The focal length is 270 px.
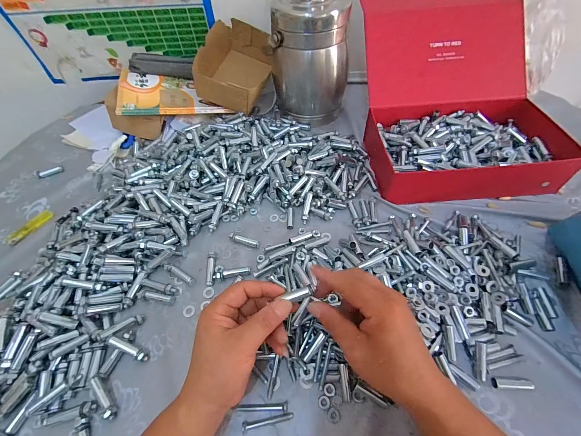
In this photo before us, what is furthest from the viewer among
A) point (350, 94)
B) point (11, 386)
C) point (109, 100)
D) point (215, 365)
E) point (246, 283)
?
point (350, 94)

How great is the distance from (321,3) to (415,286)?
19.23 inches

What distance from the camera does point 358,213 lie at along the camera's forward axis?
0.457m

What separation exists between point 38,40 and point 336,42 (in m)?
0.702

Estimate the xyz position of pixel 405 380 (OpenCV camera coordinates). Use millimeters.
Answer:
(97, 137, 229)

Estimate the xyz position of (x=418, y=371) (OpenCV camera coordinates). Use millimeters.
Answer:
(109, 131, 233)

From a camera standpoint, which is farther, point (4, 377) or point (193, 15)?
point (193, 15)

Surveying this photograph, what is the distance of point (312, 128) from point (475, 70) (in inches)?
12.88

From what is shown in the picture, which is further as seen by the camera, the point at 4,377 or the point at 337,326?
the point at 4,377

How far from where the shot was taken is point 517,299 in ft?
1.171

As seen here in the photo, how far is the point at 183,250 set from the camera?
0.437 meters

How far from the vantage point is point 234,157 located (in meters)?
0.523

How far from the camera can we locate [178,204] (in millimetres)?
452

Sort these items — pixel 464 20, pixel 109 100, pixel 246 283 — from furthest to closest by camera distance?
pixel 109 100, pixel 464 20, pixel 246 283

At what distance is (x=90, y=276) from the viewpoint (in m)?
0.387

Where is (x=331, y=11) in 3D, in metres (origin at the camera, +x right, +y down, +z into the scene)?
(0.073, -0.363, 0.477)

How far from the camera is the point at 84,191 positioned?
53.7cm

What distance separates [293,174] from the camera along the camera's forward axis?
486mm

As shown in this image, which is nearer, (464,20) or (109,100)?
(464,20)

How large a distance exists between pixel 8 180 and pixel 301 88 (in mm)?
642

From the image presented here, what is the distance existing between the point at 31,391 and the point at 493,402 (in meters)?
0.532

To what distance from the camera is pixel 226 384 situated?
0.810ft

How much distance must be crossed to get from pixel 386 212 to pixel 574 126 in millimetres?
484
